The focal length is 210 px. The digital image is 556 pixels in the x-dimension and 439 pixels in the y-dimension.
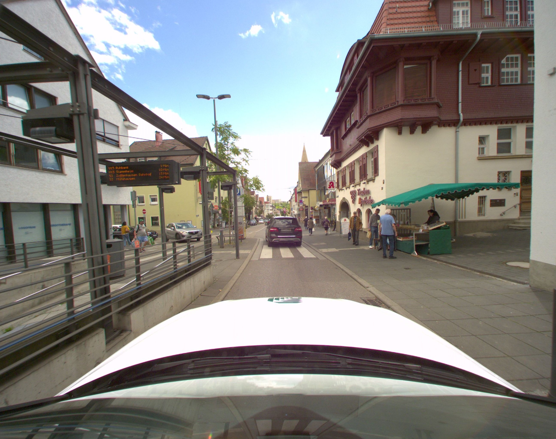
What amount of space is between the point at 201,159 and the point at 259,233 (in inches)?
698

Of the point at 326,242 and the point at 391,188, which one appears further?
the point at 326,242

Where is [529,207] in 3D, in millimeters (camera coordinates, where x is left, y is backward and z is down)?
(-4828, -4055, -205)

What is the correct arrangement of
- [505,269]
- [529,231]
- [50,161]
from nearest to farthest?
[529,231] < [505,269] < [50,161]

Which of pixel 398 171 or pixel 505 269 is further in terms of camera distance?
pixel 398 171

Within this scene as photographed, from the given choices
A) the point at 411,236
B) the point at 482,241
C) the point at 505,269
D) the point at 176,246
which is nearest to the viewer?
the point at 176,246

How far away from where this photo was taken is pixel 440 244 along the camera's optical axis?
7350 millimetres

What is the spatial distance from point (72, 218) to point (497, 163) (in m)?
42.9

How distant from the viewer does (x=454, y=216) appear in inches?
391

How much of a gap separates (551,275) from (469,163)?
8.02 m

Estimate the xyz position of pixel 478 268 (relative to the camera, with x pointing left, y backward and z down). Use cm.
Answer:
(-518, -548, 132)

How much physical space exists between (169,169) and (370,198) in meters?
9.97

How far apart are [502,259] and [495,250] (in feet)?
4.55

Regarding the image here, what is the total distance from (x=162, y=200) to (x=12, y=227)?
61.5 feet

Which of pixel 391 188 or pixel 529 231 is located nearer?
pixel 529 231

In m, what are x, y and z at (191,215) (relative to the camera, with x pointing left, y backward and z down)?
(11.62, -26.85, -0.37)

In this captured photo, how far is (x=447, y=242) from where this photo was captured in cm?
732

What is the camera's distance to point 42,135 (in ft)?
6.90

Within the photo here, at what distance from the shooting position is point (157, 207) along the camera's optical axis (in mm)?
27217

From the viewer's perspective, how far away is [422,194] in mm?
7179

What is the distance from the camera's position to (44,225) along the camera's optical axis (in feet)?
33.6

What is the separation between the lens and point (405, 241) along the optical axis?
806cm

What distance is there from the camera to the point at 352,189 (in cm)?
1455
